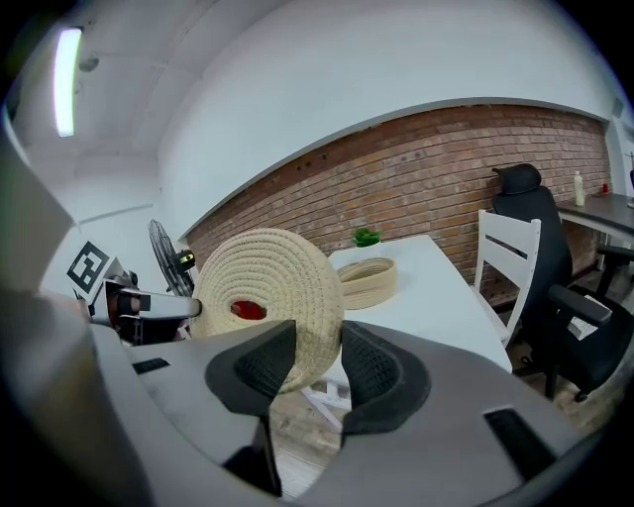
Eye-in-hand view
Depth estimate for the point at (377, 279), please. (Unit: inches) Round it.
15in

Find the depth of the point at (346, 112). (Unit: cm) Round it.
62cm

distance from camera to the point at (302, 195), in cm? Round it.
102cm

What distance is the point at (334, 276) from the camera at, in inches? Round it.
5in

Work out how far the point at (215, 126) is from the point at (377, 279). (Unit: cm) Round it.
176cm

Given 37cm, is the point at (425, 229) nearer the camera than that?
no

